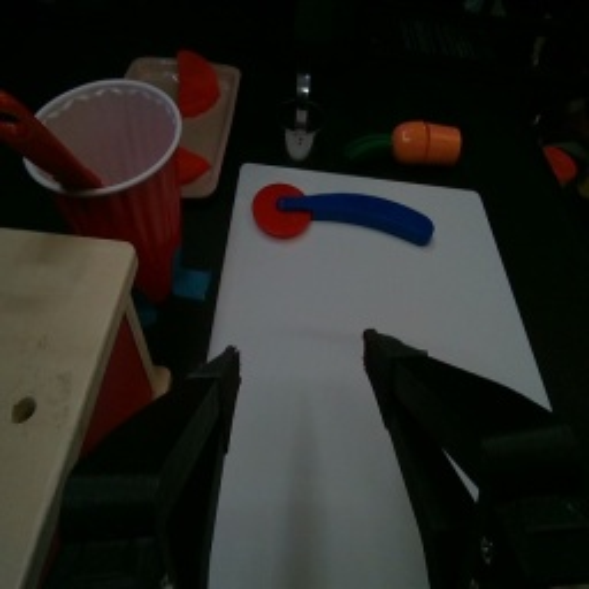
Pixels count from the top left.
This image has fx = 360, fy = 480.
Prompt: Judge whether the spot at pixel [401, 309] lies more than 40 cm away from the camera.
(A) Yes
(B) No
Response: B

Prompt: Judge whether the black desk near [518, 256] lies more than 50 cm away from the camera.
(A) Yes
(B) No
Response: B

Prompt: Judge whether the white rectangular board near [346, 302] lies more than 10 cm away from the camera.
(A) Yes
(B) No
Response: A

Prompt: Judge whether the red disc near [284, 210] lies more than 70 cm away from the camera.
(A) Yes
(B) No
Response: B

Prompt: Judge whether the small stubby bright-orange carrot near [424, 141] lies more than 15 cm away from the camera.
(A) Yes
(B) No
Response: A

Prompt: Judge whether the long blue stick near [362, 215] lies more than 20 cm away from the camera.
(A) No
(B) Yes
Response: B

